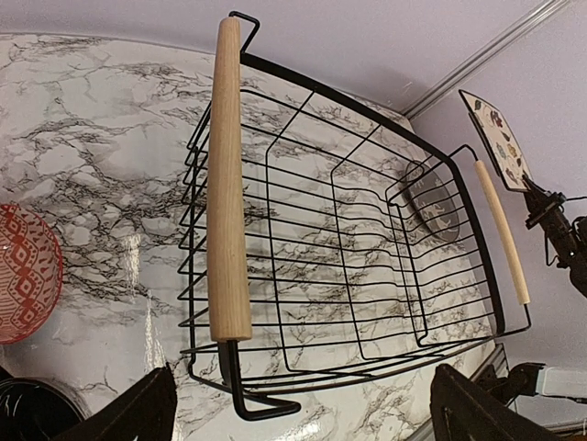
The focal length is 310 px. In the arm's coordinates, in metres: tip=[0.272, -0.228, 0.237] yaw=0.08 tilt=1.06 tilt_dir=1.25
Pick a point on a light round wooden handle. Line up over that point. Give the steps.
Light round wooden handle: at (229, 303)
Going straight down, the gripper lands at: (170, 376)
Error right in the picture ≈ -0.015 m (measured parallel to the ground, though from here the point appears right of the landing spot)
Error up in the picture ≈ 0.033 m
Picture right, in the arm's axes = (cos(yaw), sin(yaw)) = (cos(0.08), sin(0.08)) = (0.997, 0.080)
Picture up, in the arm's axes = (-sin(yaw), cos(yaw)) = (-0.080, 0.997)
Move = error right * picture right + error up * picture up = -0.015 * (0.997, 0.080) + 0.033 * (-0.080, 0.997) = (-0.018, 0.032) m
Target = tip + move = (0.272, -0.228) + (-0.018, 0.032) = (0.254, -0.196) m
Distance to move = sqrt((-0.018)^2 + 0.032^2) = 0.037 m
Lined up to begin with (within 0.02 m)? 0.037 >= 0.02, so no
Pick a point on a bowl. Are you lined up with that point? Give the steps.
Bowl: at (31, 262)
Going straight down, the gripper lands at: (170, 376)
Error right in the picture ≈ -0.155 m
Error up in the picture ≈ 0.079 m
Picture right, in the arm's axes = (cos(yaw), sin(yaw)) = (cos(0.08), sin(0.08)) = (0.997, 0.080)
Picture up, in the arm's axes = (-sin(yaw), cos(yaw)) = (-0.080, 0.997)
Move = error right * picture right + error up * picture up = -0.155 * (0.997, 0.080) + 0.079 * (-0.080, 0.997) = (-0.161, 0.066) m
Target = tip + move = (0.272, -0.228) + (-0.161, 0.066) = (0.111, -0.162) m
Distance to move = sqrt((-0.161)^2 + 0.066^2) = 0.174 m
Lined up (within 0.02 m)? 0.174 >= 0.02, so no
